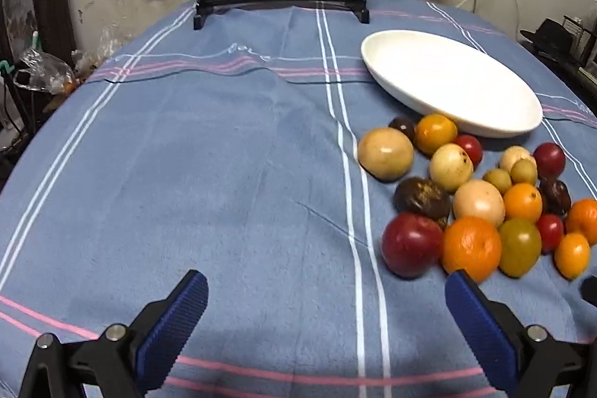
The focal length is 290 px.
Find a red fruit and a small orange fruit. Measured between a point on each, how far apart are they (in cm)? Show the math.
Red fruit: pixel (411, 241), depth ≈ 16.0 cm
Small orange fruit: pixel (471, 247), depth ≈ 16.1 cm
Difference in the image plane ≈ 4.2 cm
Depth difference = 16.1 - 16.0 = 0.1 cm
Straight-line distance = √(difference in the image plane² + depth difference²) = √(4.2² + 0.1²) = 4.2 cm
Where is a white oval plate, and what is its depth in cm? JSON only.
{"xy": [434, 73], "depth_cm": 36.8}
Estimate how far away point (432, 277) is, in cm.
17.6
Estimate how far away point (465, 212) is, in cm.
19.6
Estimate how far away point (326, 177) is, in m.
0.230
